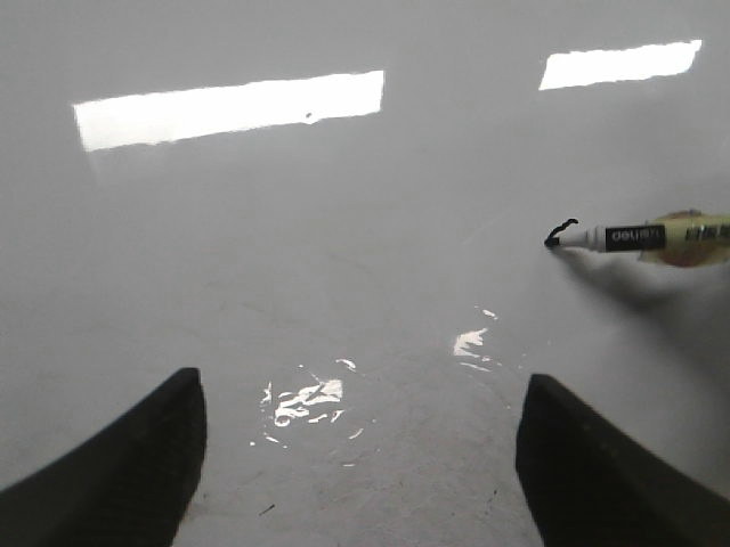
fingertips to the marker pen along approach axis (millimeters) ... 146
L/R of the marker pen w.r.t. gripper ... right
